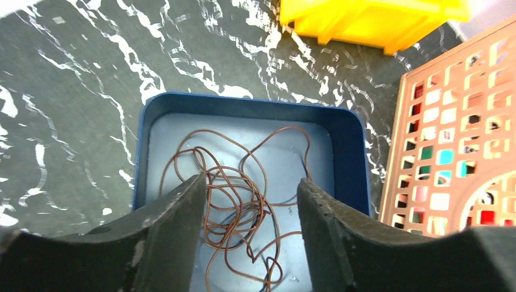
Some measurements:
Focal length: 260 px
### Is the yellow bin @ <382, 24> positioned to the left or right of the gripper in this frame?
right

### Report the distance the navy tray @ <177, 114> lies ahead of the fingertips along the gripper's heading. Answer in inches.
4.0 inches

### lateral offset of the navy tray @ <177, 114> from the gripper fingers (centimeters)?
6.8 centimeters to the left

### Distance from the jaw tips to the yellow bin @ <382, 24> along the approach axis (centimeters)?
19.1 centimeters

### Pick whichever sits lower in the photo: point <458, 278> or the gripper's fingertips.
point <458, 278>

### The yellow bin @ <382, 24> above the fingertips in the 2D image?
yes

